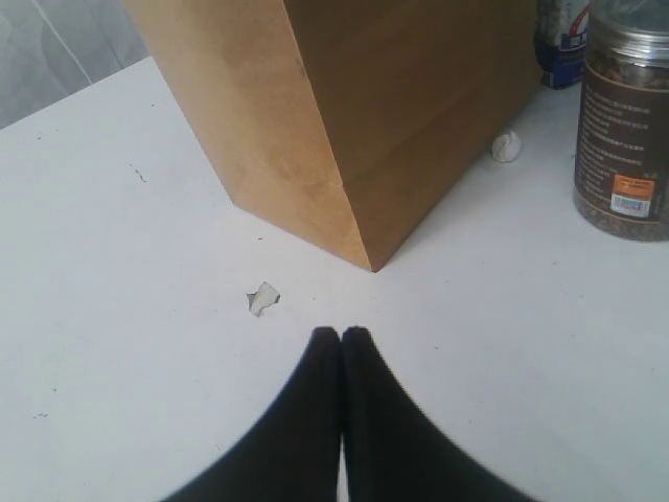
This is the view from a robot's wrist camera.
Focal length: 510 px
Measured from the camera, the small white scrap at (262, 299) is 0.324 meters away.
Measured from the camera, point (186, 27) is 0.251 meters away.
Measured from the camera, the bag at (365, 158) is 0.263 meters away.
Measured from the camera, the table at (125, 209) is 0.436 meters away.
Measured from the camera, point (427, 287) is 0.299 meters away.
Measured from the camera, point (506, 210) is 0.329 meters away.
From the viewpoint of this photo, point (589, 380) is 0.236 meters away.
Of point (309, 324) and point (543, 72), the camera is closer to point (309, 324).
